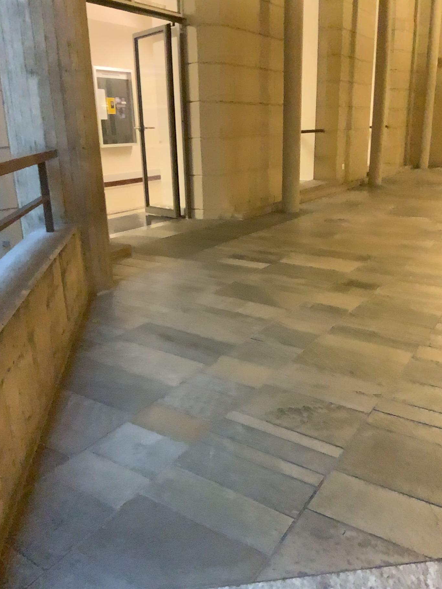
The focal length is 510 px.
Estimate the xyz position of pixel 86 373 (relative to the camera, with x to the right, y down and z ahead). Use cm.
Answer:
(-60, 36, 230)

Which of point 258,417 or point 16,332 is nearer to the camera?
point 16,332

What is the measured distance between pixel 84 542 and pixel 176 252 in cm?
318

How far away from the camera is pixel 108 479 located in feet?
5.28

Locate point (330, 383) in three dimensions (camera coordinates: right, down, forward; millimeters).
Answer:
(465, 375, 2178)

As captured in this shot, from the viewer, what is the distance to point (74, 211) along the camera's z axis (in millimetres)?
3098

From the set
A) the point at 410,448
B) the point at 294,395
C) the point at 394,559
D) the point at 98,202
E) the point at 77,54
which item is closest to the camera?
the point at 394,559

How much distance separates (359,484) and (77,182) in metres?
2.34

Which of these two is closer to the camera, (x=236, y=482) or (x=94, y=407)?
(x=236, y=482)

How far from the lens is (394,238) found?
4.72m

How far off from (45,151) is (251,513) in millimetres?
2305

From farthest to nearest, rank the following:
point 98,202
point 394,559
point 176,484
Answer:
point 98,202, point 176,484, point 394,559

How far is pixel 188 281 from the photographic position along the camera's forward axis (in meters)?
3.60

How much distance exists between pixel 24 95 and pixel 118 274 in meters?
1.39

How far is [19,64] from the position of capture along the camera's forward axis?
111 inches

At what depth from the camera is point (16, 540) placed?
4.55 feet

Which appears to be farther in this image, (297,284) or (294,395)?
(297,284)

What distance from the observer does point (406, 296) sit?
3.20 metres

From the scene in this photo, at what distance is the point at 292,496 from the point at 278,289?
2.02 m

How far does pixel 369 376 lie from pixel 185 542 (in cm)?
117

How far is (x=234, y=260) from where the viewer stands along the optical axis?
4159mm

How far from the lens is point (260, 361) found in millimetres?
2394

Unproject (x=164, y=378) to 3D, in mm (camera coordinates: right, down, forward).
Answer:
(-249, 369, 2256)
